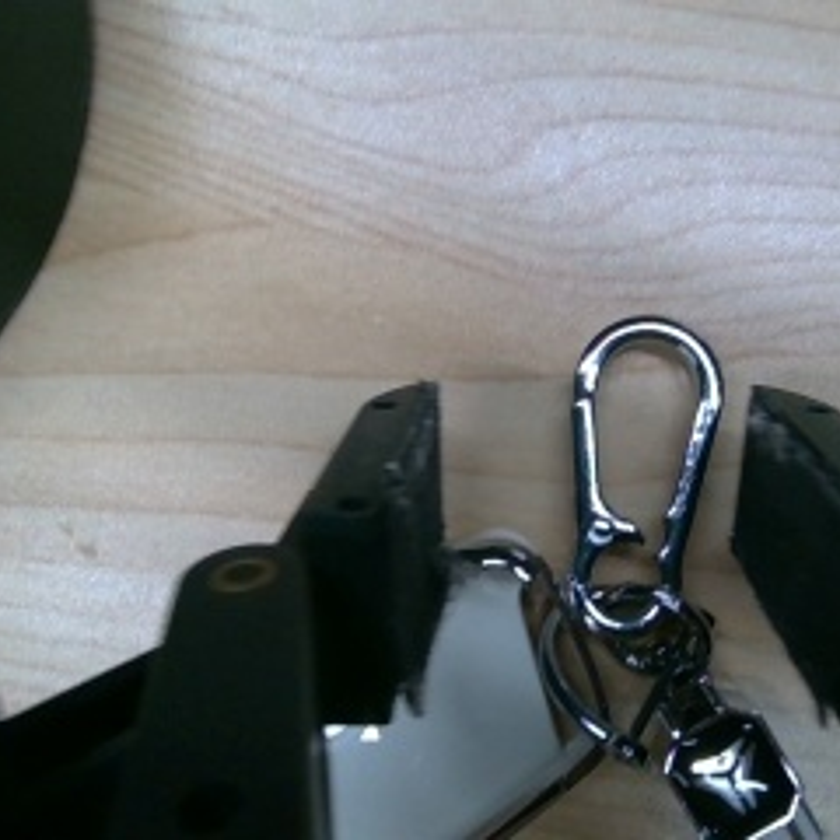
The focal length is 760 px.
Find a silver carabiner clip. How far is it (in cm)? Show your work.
Location: (607, 530)
Edge pixels: (640, 633), (651, 321)
Apparent span = √((651 - 640)² + (633 - 321)²) = 312 px
Actual span ≈ 4.5 cm
Distance from the camera = focal length × actual span / apparent span = 760 × 4.5 / 312 = 11.0 cm
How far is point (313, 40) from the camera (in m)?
0.115
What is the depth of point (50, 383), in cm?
11.4
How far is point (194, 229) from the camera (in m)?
0.114
